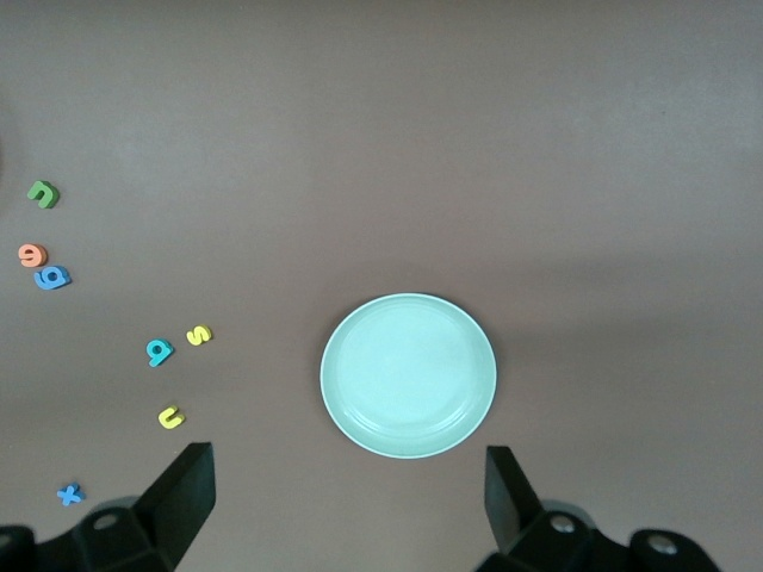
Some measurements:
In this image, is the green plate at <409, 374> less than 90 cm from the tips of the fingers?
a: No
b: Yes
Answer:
b: Yes
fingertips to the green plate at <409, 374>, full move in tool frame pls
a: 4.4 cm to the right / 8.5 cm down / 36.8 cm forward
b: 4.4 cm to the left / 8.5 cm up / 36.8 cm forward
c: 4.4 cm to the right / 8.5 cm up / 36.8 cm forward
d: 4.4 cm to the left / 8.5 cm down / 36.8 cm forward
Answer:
a: 4.4 cm to the right / 8.5 cm down / 36.8 cm forward
